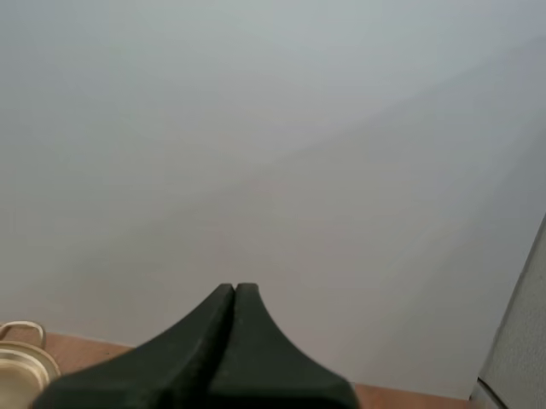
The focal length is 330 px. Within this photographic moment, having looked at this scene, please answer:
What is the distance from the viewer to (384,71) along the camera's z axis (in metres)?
0.424

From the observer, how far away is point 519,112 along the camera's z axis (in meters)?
0.444

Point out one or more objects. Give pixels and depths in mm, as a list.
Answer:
- pot handle (41, 333): 394 mm

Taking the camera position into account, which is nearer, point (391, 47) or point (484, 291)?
point (391, 47)

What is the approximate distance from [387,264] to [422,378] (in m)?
0.220

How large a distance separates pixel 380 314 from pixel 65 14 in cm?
58.7

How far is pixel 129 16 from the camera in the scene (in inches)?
15.50

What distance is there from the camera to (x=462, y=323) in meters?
0.522

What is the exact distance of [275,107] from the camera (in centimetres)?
43.1

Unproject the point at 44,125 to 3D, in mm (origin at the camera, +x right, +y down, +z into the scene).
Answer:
(-300, -107, 427)

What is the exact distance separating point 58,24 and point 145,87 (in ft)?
0.388

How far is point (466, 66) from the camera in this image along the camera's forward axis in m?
0.427

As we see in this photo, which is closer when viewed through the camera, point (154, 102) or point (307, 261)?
point (154, 102)

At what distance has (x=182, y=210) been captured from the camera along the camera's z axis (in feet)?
1.523

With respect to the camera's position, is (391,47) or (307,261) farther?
(307,261)

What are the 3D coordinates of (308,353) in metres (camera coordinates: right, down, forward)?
(0.053, 0.234, 0.528)

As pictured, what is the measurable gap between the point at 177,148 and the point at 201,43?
13.5 centimetres

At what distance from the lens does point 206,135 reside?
0.437 m
